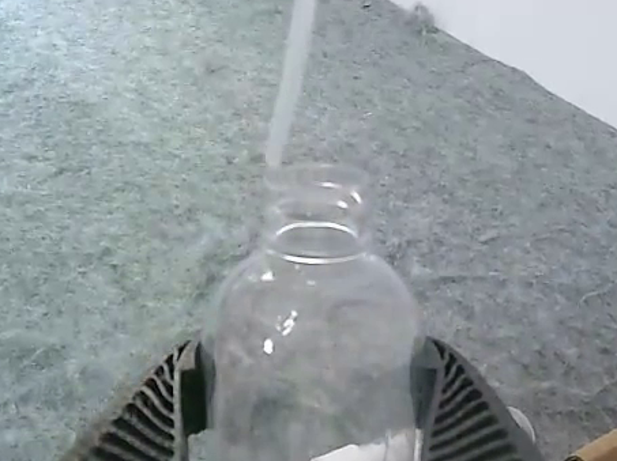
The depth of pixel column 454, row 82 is 0.42 metres.
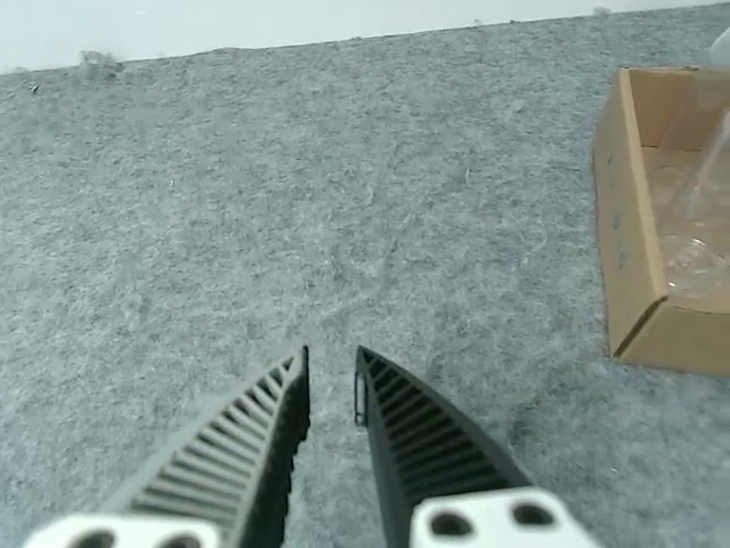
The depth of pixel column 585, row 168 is 0.32 metres.
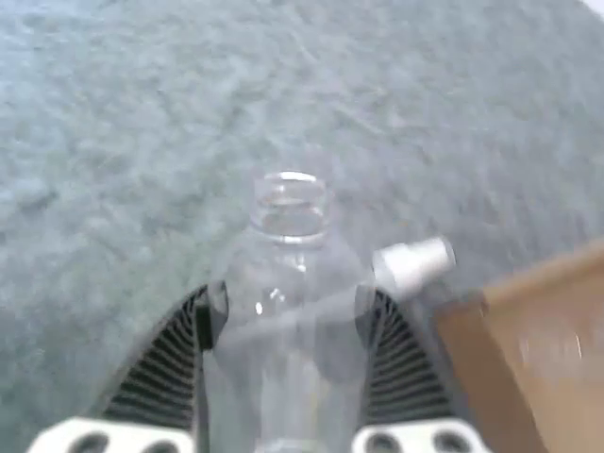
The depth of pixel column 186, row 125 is 0.26 metres.
